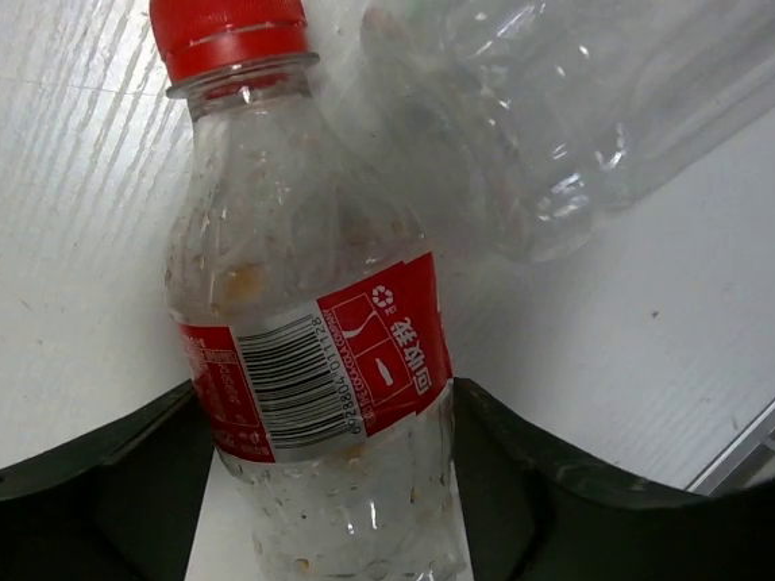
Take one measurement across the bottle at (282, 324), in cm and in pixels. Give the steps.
Real size ≈ 5.7 cm
Opposite edges: (184, 340), (437, 299)
Size in the image = √((437 - 184)² + (340 - 299)²) = 256 px
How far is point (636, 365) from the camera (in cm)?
18.0
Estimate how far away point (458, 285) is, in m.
0.16
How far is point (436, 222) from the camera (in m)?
0.15
